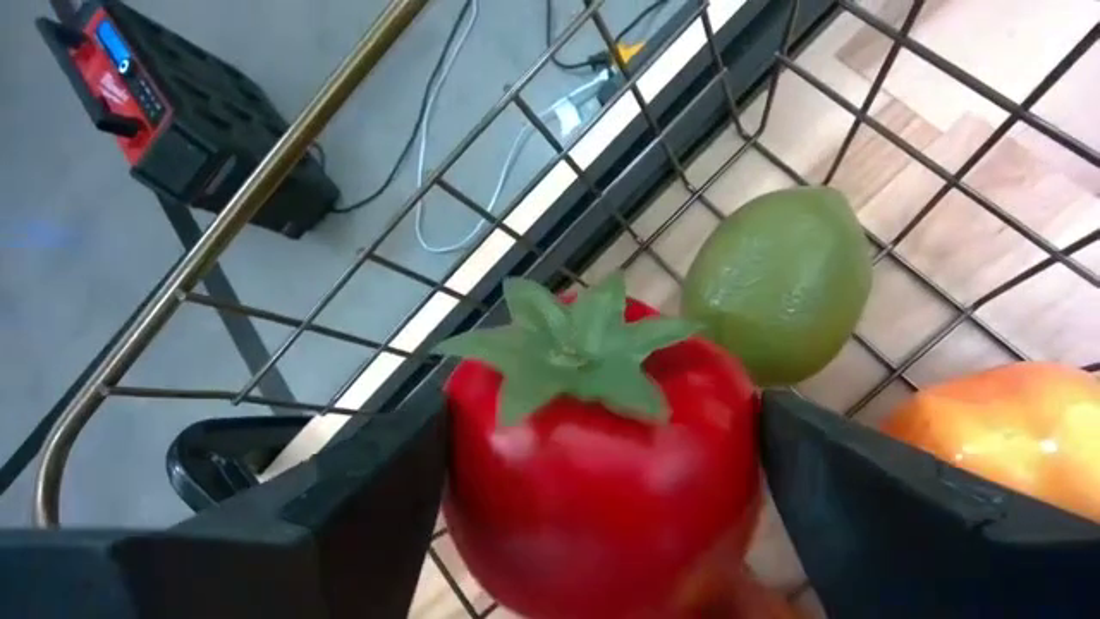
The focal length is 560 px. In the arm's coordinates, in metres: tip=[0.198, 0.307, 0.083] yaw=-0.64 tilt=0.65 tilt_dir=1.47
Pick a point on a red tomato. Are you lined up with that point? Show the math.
Red tomato: pixel (602, 465)
Spot straight below the gripper: (606, 411)
Gap right in the image: about 0.005 m
Gap up in the image: about -0.009 m
Image right, in the arm's axes = (cos(yaw), sin(yaw)) = (cos(-0.64), sin(-0.64)) = (0.802, -0.597)
Image up, in the arm's axes = (-sin(yaw), cos(yaw)) = (0.597, 0.802)
Move = gap right * image right + gap up * image up = 0.005 * (0.802, -0.597) + (-0.009) * (0.597, 0.802) = (-0.001, -0.010) m
New position = tip + move = (0.198, 0.307) + (-0.001, -0.010) = (0.197, 0.297) m
Length of the move = sqrt((-0.001)^2 + (-0.010)^2) = 0.010 m
Lined up (within 0.02 m)? 0.010 < 0.02, so yes
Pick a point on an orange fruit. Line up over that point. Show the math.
Orange fruit: pixel (1014, 432)
Spot straight below the gripper: (606, 411)
Gap right in the image: about 0.076 m
Gap up in the image: about -0.005 m
Image right, in the arm's axes = (cos(yaw), sin(yaw)) = (cos(-0.64), sin(-0.64)) = (0.802, -0.597)
Image up, in the arm's axes = (-sin(yaw), cos(yaw)) = (0.597, 0.802)
Move = gap right * image right + gap up * image up = 0.076 * (0.802, -0.597) + (-0.005) * (0.597, 0.802) = (0.058, -0.049) m
New position = tip + move = (0.198, 0.307) + (0.058, -0.049) = (0.256, 0.258) m
Length of the move = sqrt(0.058^2 + (-0.049)^2) = 0.076 m
Lined up already (within 0.02 m)? 0.076 >= 0.02, so no
